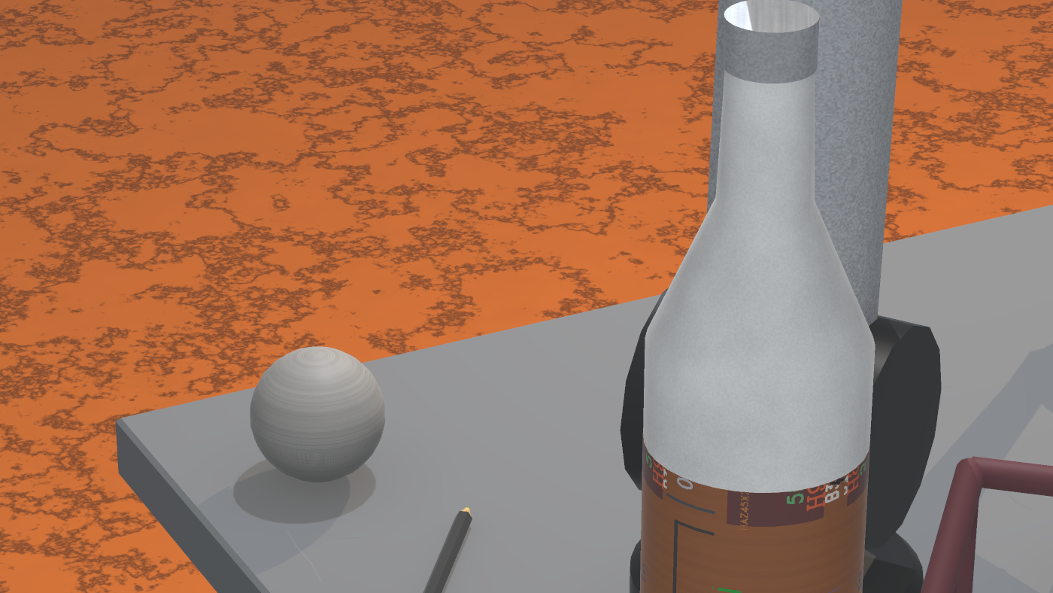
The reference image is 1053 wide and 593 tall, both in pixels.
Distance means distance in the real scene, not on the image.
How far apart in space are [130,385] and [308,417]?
174.6 centimetres

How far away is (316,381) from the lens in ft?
4.393

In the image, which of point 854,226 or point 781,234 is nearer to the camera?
point 781,234

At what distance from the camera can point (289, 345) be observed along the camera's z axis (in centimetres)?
313.3

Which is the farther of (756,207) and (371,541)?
(371,541)

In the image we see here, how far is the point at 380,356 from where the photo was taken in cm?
311.3

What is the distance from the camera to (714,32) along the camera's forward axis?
3877mm

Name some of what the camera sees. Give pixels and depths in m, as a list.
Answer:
- bottle [759,353]: 1.040 m

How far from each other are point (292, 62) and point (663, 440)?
2760 millimetres

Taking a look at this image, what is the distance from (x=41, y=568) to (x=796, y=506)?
1775 mm

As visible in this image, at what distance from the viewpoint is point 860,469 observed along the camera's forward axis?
1.075m

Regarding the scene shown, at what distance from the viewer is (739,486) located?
1.057m

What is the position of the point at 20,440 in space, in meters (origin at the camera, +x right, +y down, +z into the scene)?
(-0.461, 0.131, 2.960)

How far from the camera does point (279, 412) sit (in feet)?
4.394

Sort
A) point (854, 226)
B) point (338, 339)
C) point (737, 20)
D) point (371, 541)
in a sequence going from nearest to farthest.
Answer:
point (737, 20) < point (854, 226) < point (371, 541) < point (338, 339)

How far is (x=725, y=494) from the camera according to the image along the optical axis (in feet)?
3.475

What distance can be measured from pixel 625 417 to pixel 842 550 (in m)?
0.143

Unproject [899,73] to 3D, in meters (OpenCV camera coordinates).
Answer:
(0.432, -0.258, 3.762)
